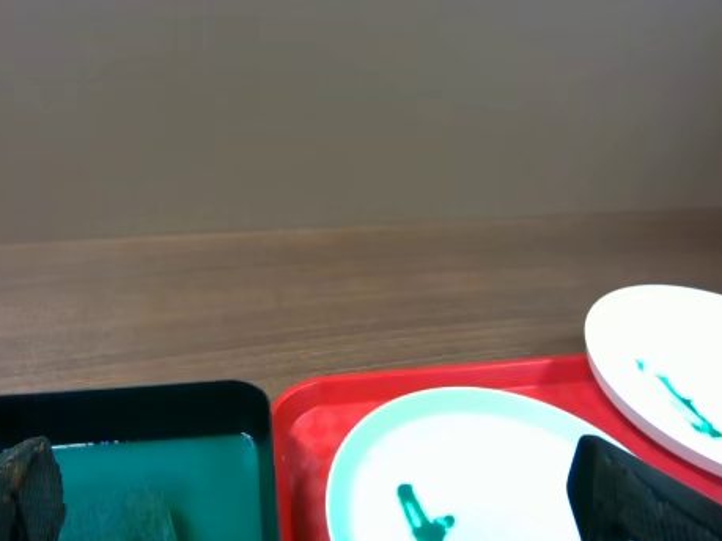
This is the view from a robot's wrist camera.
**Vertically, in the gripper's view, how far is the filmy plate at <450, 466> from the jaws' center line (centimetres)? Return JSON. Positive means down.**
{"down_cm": 16.0}

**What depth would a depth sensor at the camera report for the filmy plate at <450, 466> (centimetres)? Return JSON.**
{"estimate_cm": 30.5}

